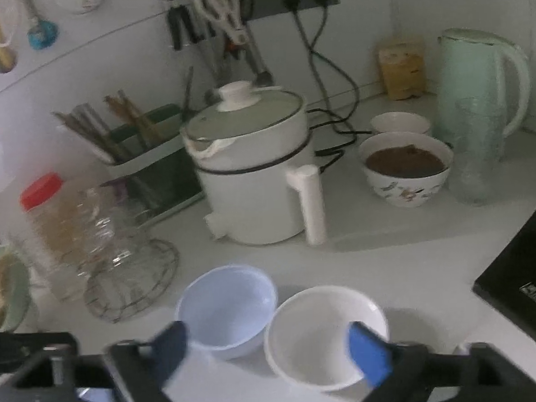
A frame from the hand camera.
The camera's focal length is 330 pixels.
Input: If the green kettle were picked up and set down at the white electric pot located at (x=258, y=167), which way would it have moved across the image: left or right?
Output: Left
Input: From this view, does the white electric pot located at (x=258, y=167) appear narrower than 110mm? Write 1 for yes and 0 for no.
Output: 0
Input: Looking through the camera, how would the white electric pot located at (x=258, y=167) have to move, left/right, up/down and forward/back, to end up at the white bowl located at (x=321, y=334)?
Output: 71mm right, 193mm down, 33mm back
